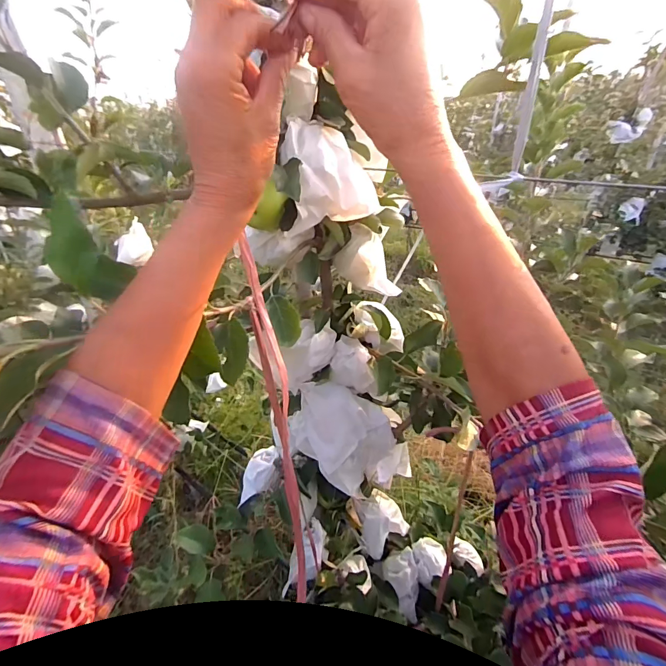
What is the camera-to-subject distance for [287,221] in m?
0.449

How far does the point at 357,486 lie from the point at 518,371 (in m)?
0.495

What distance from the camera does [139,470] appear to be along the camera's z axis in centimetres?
26.7

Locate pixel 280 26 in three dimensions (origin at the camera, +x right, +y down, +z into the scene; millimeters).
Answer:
(-32, -186, 232)

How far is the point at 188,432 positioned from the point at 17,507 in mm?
1052

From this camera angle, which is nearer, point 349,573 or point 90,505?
point 90,505

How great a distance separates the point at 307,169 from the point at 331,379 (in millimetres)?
317

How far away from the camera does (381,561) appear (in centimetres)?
79.9

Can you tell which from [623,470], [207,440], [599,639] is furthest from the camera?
[207,440]

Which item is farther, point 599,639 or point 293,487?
point 293,487

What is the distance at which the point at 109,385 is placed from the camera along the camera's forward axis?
0.244m

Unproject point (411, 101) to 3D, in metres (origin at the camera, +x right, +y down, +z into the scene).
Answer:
(0.046, -0.135, 0.223)

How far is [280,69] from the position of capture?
10.34 inches

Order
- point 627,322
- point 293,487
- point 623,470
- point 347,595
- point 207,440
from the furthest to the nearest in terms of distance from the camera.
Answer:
point 207,440 → point 627,322 → point 347,595 → point 293,487 → point 623,470

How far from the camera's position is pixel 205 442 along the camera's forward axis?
1193 mm

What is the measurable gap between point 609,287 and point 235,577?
3.136 feet

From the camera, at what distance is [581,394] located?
0.236m

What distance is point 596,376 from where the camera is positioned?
2.656ft

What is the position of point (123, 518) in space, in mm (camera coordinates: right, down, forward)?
(-140, 123, 255)

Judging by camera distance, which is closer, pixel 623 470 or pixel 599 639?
pixel 599 639

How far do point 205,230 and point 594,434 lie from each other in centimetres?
27.9

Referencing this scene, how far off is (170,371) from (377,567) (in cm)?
72.5

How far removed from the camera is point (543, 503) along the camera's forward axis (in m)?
0.238
